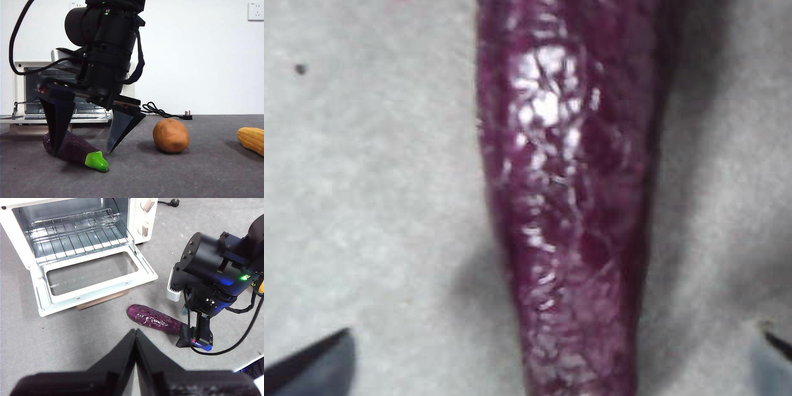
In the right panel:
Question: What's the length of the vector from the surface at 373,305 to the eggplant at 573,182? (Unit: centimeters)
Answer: about 7.8 centimeters

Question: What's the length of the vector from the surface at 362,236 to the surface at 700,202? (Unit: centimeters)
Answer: about 8.8 centimeters

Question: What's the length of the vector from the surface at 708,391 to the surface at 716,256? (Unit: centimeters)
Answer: about 3.4 centimeters

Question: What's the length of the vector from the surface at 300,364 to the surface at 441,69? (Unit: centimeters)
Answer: about 7.6 centimeters

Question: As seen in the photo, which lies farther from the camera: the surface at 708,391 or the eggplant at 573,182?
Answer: the surface at 708,391

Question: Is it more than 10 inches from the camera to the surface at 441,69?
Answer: no

